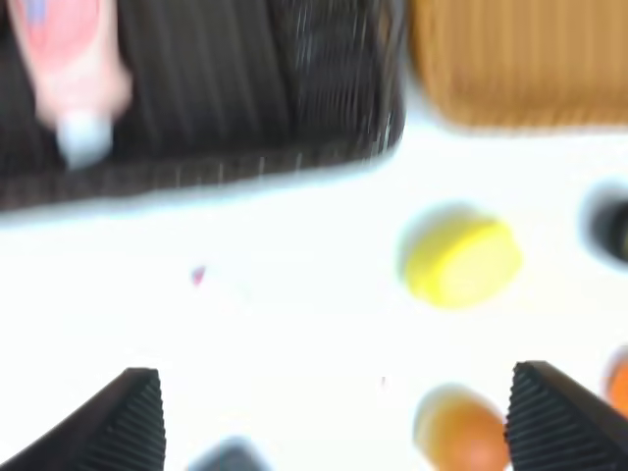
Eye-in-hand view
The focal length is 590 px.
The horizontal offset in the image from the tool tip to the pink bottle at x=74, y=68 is 137 mm to the left.
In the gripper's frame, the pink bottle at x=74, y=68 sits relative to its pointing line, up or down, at 33 mm up.
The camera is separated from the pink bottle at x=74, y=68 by 332 mm.
